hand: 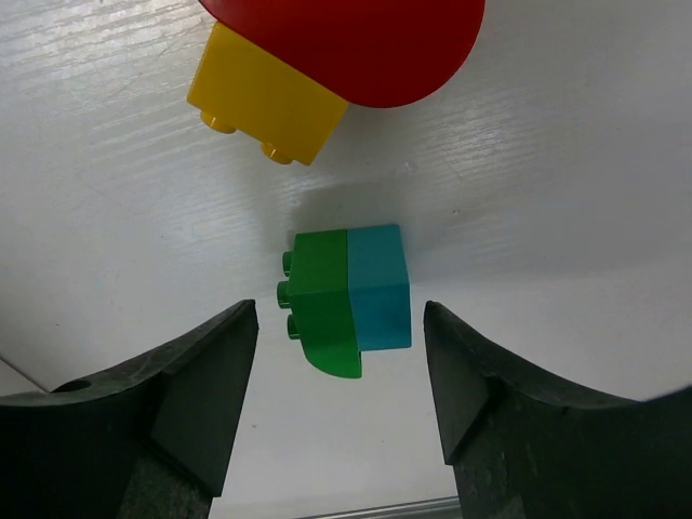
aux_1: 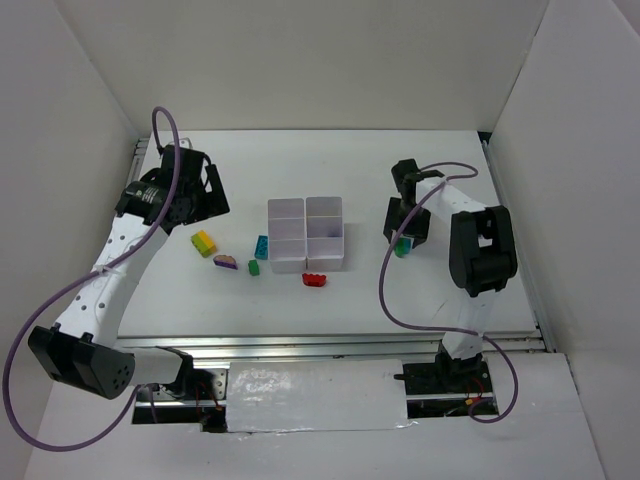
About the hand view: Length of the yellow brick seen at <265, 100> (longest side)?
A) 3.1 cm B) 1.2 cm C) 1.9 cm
A)
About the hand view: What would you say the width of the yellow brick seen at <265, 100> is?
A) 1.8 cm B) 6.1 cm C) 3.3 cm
A)
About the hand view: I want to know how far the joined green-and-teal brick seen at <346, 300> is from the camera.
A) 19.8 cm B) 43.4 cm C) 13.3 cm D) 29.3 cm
C)
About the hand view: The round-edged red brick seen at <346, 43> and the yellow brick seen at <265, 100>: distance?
2.1 cm
